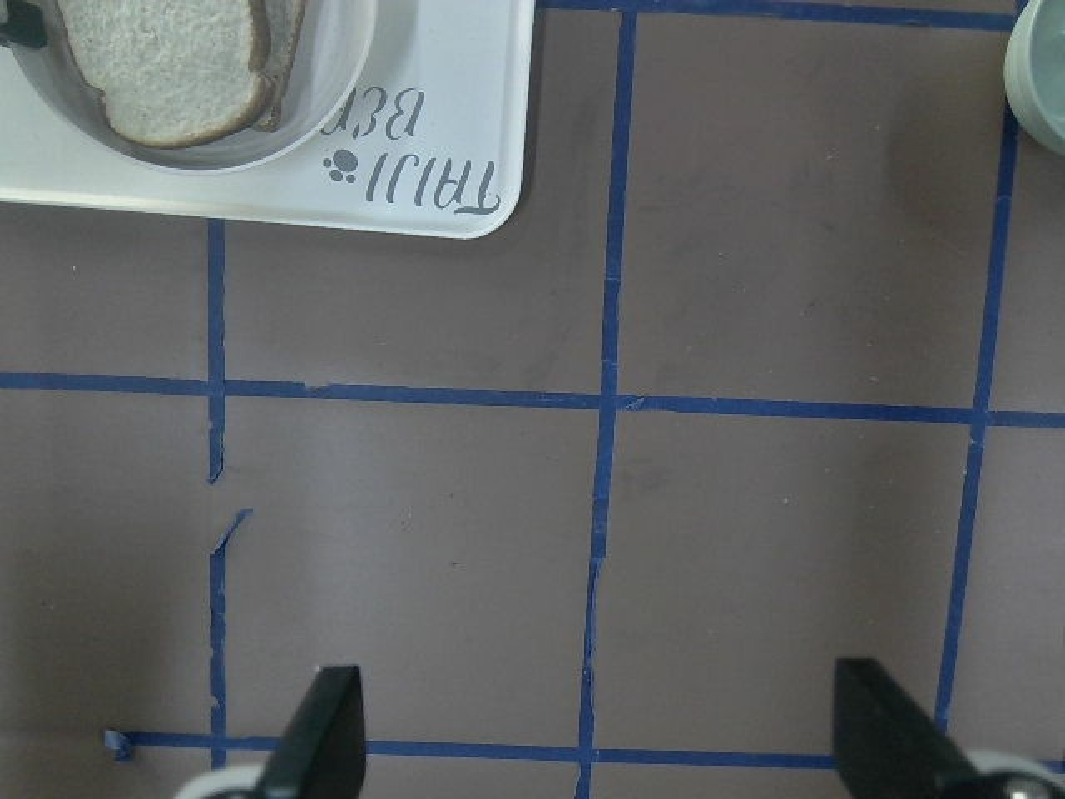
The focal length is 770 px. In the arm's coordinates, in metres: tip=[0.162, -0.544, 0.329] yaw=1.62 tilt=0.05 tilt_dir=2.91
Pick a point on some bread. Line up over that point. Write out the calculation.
Bread: pixel (175, 65)
Where the gripper would land: (550, 455)
Gap right in the picture ≈ -0.203 m
Gap up in the picture ≈ 0.228 m
Picture right, in the arm's axes = (cos(yaw), sin(yaw)) = (cos(1.62), sin(1.62)) = (-0.049, 0.999)
Picture up, in the arm's axes = (-sin(yaw), cos(yaw)) = (-0.999, -0.049)
Move = gap right * picture right + gap up * picture up = -0.203 * (-0.049, 0.999) + 0.228 * (-0.999, -0.049) = (-0.218, -0.214) m
Goal = tip + move = (0.162, -0.544) + (-0.218, -0.214) = (-0.056, -0.758) m
Distance to move = sqrt((-0.218)^2 + (-0.214)^2) = 0.305 m
Lined up already (within 0.02 m)? 0.305 >= 0.02, so no
